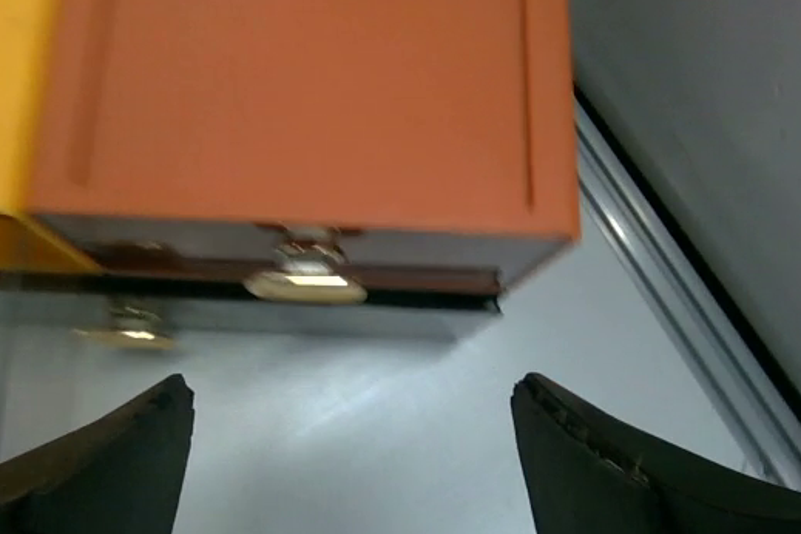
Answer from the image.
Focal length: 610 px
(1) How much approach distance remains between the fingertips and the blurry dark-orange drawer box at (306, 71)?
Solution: 9.9 cm
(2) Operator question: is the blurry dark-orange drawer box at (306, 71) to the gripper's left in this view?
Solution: yes
